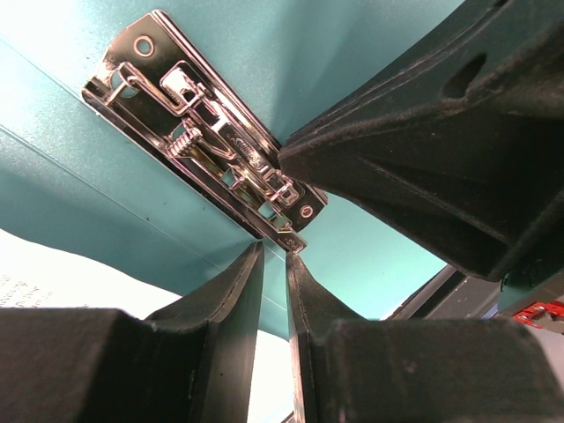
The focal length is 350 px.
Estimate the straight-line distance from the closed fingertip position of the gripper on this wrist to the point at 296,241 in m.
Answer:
0.020

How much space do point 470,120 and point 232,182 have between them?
91 mm

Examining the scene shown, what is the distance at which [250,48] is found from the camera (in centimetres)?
11.6

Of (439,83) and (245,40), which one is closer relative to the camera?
(439,83)

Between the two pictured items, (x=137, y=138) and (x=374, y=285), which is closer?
(x=137, y=138)

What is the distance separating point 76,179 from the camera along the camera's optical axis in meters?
0.120

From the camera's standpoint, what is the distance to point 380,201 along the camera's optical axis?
108 mm

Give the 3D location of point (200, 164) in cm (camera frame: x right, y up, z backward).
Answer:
(-3.2, 1.9, -13.1)

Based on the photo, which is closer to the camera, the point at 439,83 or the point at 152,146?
the point at 439,83

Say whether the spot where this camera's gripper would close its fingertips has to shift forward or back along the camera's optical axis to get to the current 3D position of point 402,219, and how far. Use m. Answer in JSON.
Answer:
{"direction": "back", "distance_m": 0.043}

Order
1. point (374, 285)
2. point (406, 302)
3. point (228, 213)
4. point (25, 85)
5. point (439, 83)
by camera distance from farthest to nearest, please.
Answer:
point (406, 302)
point (374, 285)
point (228, 213)
point (25, 85)
point (439, 83)

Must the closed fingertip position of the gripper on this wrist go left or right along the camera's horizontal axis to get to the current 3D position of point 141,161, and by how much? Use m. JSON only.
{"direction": "left", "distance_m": 0.046}

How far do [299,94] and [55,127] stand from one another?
0.275ft

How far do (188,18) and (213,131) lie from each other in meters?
0.037

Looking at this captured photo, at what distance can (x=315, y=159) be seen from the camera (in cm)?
11.3

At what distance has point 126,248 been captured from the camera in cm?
14.0

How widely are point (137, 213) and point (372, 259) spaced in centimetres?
12.1

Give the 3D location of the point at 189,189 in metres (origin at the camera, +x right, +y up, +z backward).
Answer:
(-0.037, 0.011, -0.136)

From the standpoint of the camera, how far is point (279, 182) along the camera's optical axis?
0.477ft

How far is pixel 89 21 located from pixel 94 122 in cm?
3.0

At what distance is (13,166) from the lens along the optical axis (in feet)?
0.365

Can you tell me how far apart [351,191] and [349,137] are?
0.023 metres

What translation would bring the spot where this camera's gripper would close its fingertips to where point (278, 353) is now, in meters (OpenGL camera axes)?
(0.003, -0.059, -0.045)

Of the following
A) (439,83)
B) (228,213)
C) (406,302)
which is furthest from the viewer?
(406,302)

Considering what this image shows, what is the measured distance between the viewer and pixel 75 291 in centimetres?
12.8

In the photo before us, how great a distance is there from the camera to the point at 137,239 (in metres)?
0.139

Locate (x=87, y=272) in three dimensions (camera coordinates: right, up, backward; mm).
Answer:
(-72, -21, -125)
